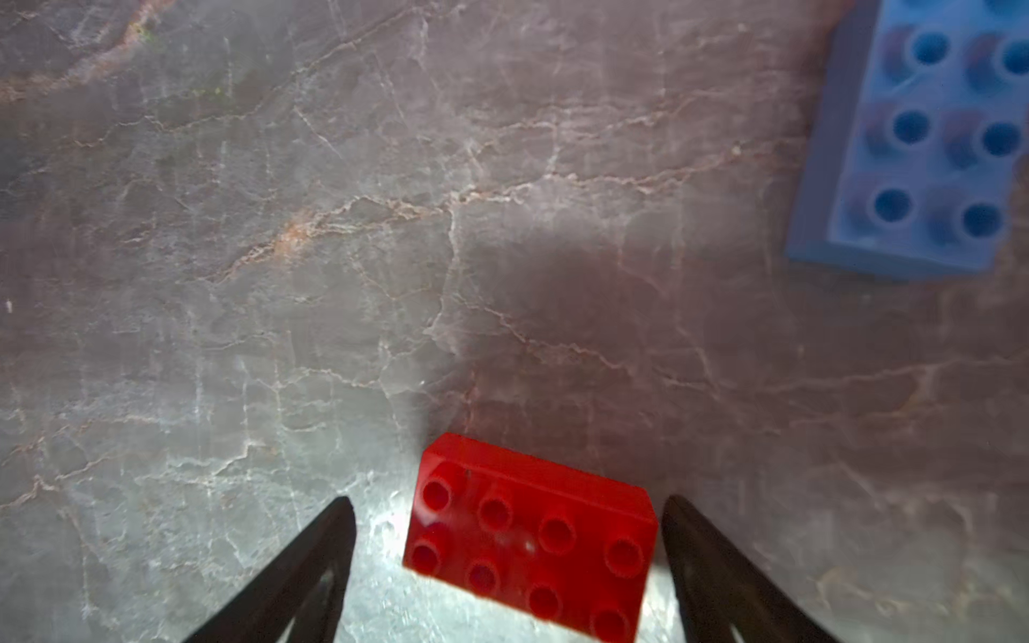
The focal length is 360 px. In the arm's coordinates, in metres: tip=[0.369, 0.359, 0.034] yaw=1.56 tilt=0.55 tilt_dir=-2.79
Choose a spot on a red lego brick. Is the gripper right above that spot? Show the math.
Red lego brick: at (541, 534)
Spot straight below the gripper: (511, 518)
Error right in the image ≈ 0.008 m
Error up in the image ≈ -0.003 m
Image right, in the arm's axes = (cos(yaw), sin(yaw)) = (cos(1.56), sin(1.56)) = (0.011, 1.000)
Image up, in the arm's axes = (-sin(yaw), cos(yaw)) = (-1.000, 0.011)
Move = error right · image right + error up · image up = 0.008 · (0.011, 1.000) + (-0.003) · (-1.000, 0.011) = (0.003, 0.008) m
Target = tip + move = (0.369, 0.359) + (0.003, 0.008) = (0.372, 0.367) m
Length of the move = √(0.003² + 0.008²) = 0.009 m
Lined up (within 0.02 m)? 0.009 < 0.02, so yes
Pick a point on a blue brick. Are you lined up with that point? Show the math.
Blue brick: at (916, 146)
Spot straight below the gripper: (511, 518)
Error right in the image ≈ 0.088 m
Error up in the image ≈ 0.084 m
Image right, in the arm's axes = (cos(yaw), sin(yaw)) = (cos(1.56), sin(1.56)) = (0.011, 1.000)
Image up, in the arm's axes = (-sin(yaw), cos(yaw)) = (-1.000, 0.011)
Move = error right · image right + error up · image up = 0.088 · (0.011, 1.000) + 0.084 · (-1.000, 0.011) = (-0.083, 0.089) m
Target = tip + move = (0.369, 0.359) + (-0.083, 0.089) = (0.286, 0.448) m
Length of the move = √((-0.083)² + 0.089²) = 0.122 m
Lined up (within 0.02 m)? 0.122 ≥ 0.02, so no
